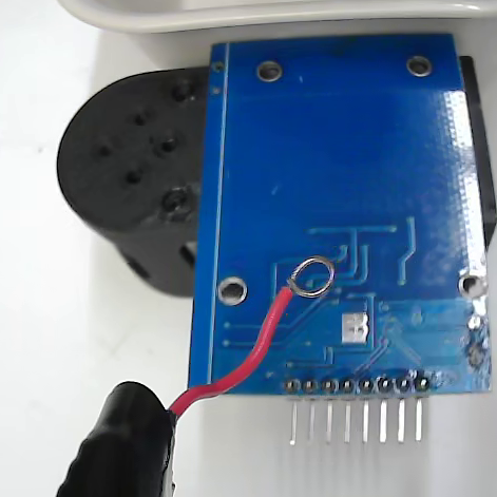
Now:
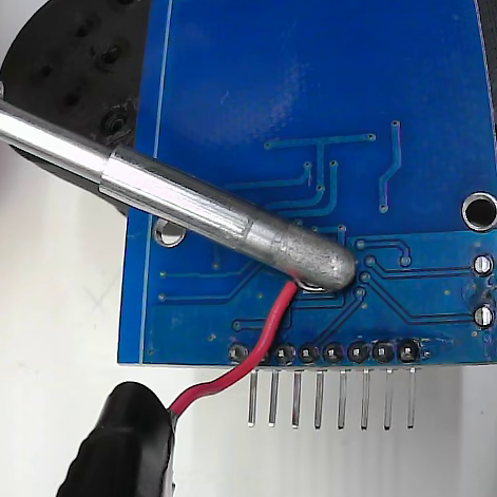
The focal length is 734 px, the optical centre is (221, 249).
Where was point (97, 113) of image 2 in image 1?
[158, 192]
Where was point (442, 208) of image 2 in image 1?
[445, 282]
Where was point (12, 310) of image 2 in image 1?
[23, 360]
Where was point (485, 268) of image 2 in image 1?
[476, 325]
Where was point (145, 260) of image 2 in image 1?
[210, 315]
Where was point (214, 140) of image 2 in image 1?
[268, 224]
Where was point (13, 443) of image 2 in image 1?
[23, 478]
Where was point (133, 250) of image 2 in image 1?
[200, 307]
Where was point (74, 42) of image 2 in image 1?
[132, 128]
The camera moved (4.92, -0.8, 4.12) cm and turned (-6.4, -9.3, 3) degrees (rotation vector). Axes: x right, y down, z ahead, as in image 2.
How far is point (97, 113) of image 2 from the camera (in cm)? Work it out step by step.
Same point in image 1: (158, 192)
Lens distortion: small
Without the rotation = (158, 192) rotated by (6.4, 9.3, -3) degrees = (272, 109)
Shift in x = 272 − 97 = 175 px
Pixels from centre = 272 − 221 = 51 px
Depth = (focal length × move right − pixels from centre × move ahead) ÷ shift = (734 × 4.92 − 51 × 4.12) ÷ 175 = (3611.28 − 210.12) ÷ 175 = 3401.16 ÷ 175 = 19.4 cm
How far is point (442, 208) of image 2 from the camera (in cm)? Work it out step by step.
Same point in image 1: (445, 282)
Lens distortion: too large to triangulate
Depth by eye ≈ 14.4 cm
